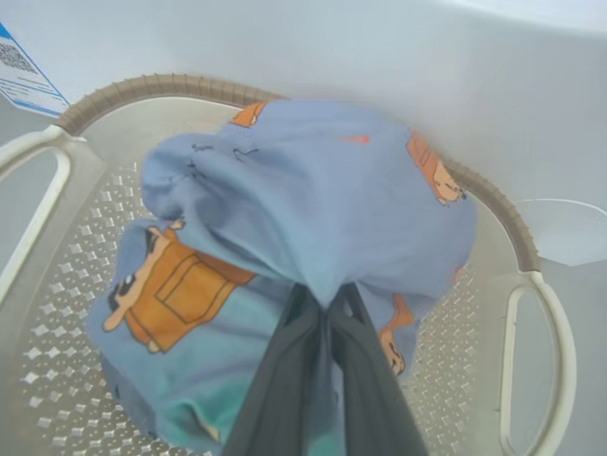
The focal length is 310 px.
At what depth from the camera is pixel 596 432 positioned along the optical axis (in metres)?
0.263

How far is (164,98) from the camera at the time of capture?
184 mm

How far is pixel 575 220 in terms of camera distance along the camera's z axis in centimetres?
24.1

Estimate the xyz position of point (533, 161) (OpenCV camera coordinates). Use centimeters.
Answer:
(14.9, -4.3, 18.8)

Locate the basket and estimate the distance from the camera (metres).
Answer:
[169,85], 0.180 metres

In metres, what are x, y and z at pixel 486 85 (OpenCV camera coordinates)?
(0.090, -0.071, 0.145)

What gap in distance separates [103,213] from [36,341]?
74 mm

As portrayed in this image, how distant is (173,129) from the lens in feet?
0.669

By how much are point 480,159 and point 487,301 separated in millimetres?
96

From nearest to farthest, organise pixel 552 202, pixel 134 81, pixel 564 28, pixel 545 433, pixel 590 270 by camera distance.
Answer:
pixel 564 28
pixel 545 433
pixel 134 81
pixel 552 202
pixel 590 270

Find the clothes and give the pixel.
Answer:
(308, 208)

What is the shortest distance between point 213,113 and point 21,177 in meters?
0.216

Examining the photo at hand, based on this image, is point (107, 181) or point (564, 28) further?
point (107, 181)

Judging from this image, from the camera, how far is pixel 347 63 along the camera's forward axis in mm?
157

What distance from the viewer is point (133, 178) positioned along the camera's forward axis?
208 millimetres

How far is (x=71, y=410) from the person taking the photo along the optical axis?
168 millimetres

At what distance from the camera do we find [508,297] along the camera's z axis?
0.186m

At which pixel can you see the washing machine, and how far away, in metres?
(372, 56), 0.149 metres

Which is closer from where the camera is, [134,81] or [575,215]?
[134,81]

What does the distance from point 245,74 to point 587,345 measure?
395 mm
